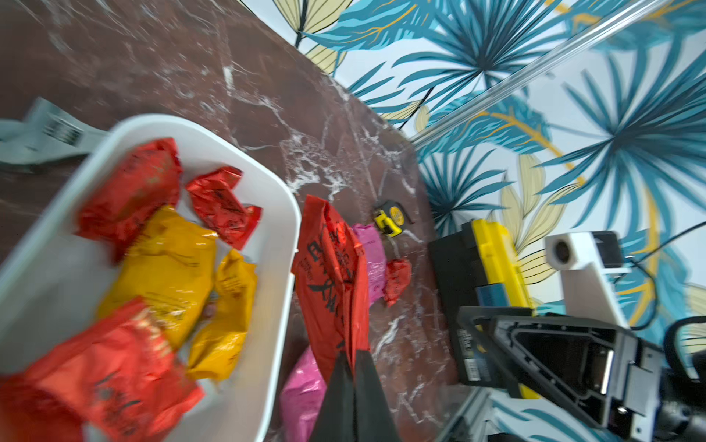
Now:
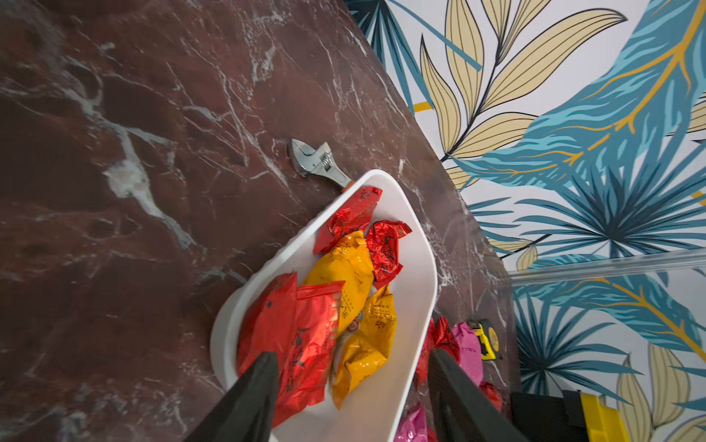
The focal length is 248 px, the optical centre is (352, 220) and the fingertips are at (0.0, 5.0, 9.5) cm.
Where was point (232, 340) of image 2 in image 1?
out of view
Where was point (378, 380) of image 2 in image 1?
[254, 347]
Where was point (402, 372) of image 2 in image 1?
[271, 334]
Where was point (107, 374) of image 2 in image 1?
out of view
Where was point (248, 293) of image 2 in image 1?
out of view
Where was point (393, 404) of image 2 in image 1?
[268, 366]
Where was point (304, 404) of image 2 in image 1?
[180, 414]
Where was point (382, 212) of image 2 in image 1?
[197, 161]
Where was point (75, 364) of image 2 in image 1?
out of view
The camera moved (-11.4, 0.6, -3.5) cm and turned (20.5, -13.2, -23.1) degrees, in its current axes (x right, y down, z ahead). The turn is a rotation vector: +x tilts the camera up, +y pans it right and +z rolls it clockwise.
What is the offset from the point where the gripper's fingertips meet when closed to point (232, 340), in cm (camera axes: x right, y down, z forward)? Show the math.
In image 1: out of view, so can't triangulate
Estimated depth ≈ 12.9 cm
Right of the camera ≈ -6.2 cm
Down from the camera ≈ 5.9 cm
From the fingertips = (right, down, depth) − fingertips = (-6.2, 5.9, 12.9) − (0.0, 5.0, 9.5) = (-6.2, 0.9, 3.4) cm
Between the fingers? no
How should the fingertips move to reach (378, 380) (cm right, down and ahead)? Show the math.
In image 1: (254, 347)
Lens distortion: small
Without the rotation = (254, 347) rotated by (-20.5, 13.2, 23.1) degrees = (233, 415)
Shift in x = 233 − 378 = -145 px
Pixels from centre = 233 − 352 = -119 px
Depth = (focal length × move right − pixels from centre × move ahead) / shift = (248 × (-11.4) − (-119) × (-3.5)) / (-145) = (-2827.2 − 416.5) / (-145) = -3243.7 / (-145) = 22.4 cm
Right of the camera ≈ 2.4 cm
Down from the camera ≈ 13.6 cm
From the fingertips = (right, down, depth) − fingertips = (2.4, 13.6, 22.4) − (0.0, 5.0, 9.5) = (2.4, 8.6, 12.9) cm
Between the fingers? no
